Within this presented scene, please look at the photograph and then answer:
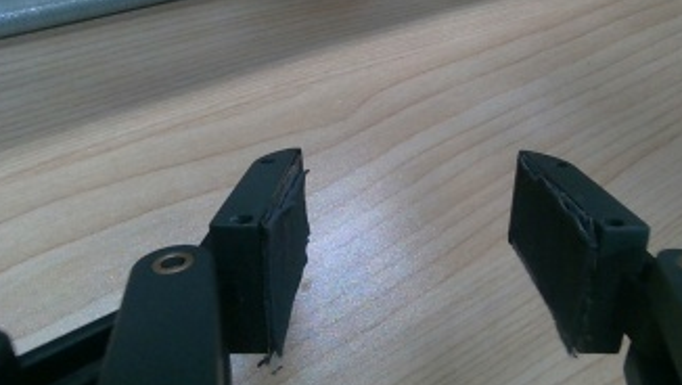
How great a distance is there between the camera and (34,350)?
0.068m

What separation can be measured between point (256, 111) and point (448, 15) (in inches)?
3.99

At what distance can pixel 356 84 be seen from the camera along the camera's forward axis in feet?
0.567

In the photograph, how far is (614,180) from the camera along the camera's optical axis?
0.550ft

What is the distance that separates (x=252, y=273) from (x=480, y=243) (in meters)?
0.092

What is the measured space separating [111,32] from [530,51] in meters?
0.169

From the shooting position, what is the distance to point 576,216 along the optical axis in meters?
0.078

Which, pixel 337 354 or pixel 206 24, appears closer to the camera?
pixel 337 354

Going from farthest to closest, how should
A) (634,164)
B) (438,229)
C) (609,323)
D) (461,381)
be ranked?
(634,164)
(438,229)
(461,381)
(609,323)

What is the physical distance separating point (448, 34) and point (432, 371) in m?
0.139

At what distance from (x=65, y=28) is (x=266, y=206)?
0.437 ft

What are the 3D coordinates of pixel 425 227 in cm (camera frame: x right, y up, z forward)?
(2.8, -1.1, 14.7)

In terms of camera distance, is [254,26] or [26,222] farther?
[254,26]

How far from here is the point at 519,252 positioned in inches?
4.14

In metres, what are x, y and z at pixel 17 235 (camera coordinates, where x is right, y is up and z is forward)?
(-0.087, -0.012, 0.130)

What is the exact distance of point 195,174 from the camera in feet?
0.480

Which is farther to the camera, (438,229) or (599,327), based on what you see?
(438,229)

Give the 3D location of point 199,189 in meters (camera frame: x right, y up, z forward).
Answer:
(-0.043, 0.001, 0.144)

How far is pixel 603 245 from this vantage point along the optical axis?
72mm

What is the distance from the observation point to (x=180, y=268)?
2.92 inches

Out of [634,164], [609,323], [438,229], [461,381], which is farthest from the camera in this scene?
[634,164]

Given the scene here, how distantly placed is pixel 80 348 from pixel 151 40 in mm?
130

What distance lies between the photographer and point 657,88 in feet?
0.648
